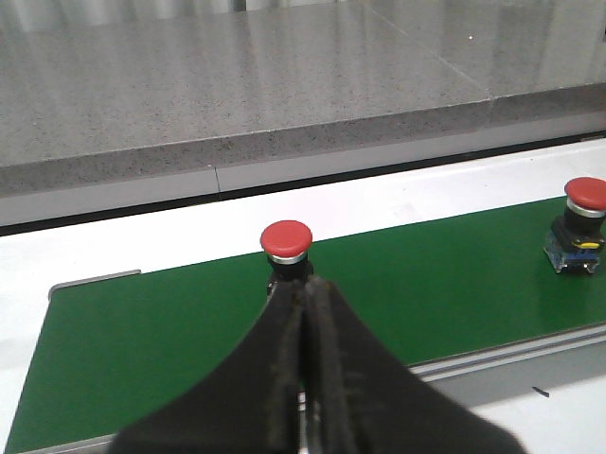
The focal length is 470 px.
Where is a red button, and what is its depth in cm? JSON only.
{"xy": [287, 238], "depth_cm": 32.0}
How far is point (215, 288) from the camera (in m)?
0.404
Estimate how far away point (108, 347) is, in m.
0.360
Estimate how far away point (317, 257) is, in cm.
42.7
